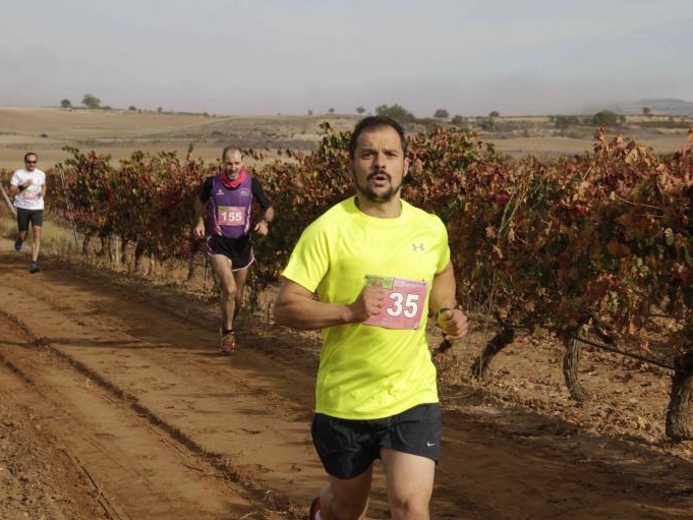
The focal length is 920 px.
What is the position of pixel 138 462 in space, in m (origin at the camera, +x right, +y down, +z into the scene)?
(-1.47, 1.43, 6.52)

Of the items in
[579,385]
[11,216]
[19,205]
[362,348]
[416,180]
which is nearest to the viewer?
[362,348]

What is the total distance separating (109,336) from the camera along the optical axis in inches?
444

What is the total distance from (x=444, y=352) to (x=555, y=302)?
2.37 m

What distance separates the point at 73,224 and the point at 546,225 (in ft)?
54.2

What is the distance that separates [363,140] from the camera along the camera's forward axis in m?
3.94

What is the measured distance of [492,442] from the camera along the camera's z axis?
7.04 m

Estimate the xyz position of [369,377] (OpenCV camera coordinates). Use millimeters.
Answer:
(100, 502, 3948)

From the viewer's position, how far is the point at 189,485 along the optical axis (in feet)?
19.9

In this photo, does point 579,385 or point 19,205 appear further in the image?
point 19,205

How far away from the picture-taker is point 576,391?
8662mm

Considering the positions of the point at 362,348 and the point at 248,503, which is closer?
the point at 362,348

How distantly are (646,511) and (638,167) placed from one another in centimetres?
273

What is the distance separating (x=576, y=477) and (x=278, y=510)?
2.04 metres

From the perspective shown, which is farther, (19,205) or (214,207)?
(19,205)

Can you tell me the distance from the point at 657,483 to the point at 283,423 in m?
2.99

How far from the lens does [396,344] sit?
3991 millimetres

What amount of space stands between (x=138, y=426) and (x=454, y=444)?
252 centimetres

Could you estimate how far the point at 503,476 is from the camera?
20.3ft

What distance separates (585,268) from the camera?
23.3 feet

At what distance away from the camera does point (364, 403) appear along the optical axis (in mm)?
3915

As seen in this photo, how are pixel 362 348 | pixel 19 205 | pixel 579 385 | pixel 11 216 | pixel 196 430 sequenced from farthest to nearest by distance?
1. pixel 11 216
2. pixel 19 205
3. pixel 579 385
4. pixel 196 430
5. pixel 362 348

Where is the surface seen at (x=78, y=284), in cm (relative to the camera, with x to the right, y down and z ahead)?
(-457, 42, 1581)
